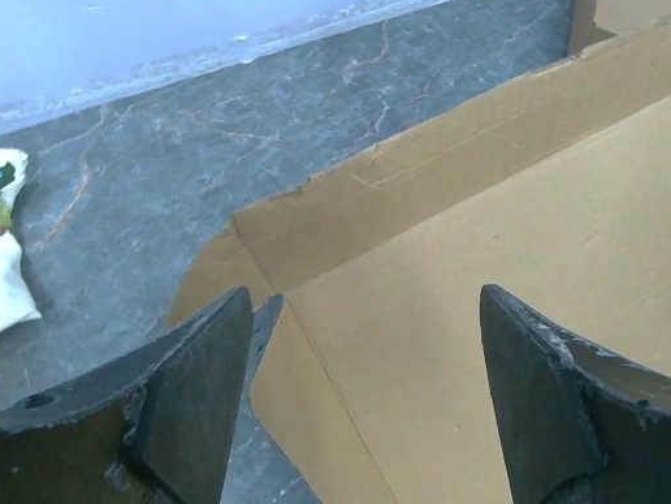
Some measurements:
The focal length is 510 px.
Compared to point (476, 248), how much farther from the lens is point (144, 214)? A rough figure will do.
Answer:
About 7 in.
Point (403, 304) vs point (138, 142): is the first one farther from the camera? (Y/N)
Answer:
N.
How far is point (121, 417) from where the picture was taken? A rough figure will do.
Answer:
About 3 in.
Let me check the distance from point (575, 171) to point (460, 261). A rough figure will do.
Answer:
About 3 in.
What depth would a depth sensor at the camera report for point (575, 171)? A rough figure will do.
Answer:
About 10 in.
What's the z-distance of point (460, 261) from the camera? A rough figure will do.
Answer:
About 10 in.
